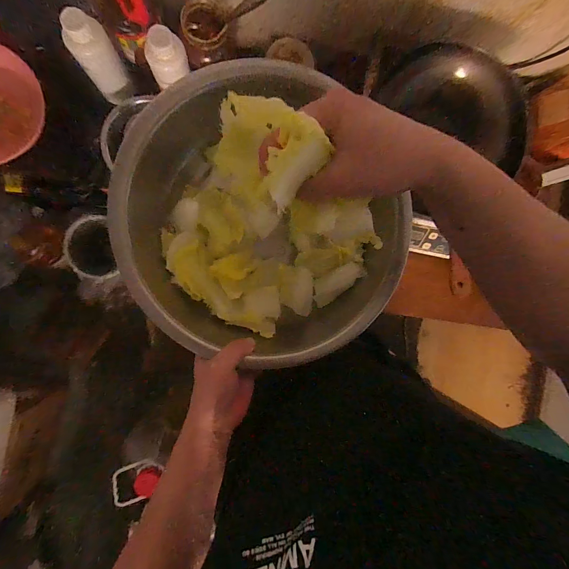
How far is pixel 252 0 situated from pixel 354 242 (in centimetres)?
46.7

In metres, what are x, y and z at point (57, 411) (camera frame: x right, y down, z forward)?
(-0.993, 0.554, 1.351)

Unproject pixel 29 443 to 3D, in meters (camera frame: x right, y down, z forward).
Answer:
(-1.038, 0.648, 1.256)

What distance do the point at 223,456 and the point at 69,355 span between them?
1.400 m

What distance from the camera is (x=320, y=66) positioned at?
0.732m

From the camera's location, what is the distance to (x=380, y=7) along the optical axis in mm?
597

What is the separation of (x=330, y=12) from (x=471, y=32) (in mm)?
291

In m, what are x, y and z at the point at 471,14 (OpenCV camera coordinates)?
(0.361, -0.522, 0.597)

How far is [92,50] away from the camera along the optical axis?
58.0 centimetres

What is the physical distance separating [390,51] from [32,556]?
207.8 centimetres

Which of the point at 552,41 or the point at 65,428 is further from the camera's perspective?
the point at 65,428

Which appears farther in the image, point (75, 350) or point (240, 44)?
point (75, 350)

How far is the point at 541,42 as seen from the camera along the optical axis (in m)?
0.643

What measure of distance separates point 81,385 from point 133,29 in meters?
1.436

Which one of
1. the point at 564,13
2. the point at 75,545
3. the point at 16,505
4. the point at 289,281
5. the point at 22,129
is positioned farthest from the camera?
the point at 75,545

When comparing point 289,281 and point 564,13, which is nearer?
point 289,281

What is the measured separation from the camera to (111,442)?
152.2 cm

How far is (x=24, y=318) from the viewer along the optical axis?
1.300 metres

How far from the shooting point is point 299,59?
72.6 cm

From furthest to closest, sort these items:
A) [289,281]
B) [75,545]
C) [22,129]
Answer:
[75,545]
[22,129]
[289,281]

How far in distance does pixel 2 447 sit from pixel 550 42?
1.835 meters

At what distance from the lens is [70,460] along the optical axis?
1393 mm

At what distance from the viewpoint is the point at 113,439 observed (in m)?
1.536
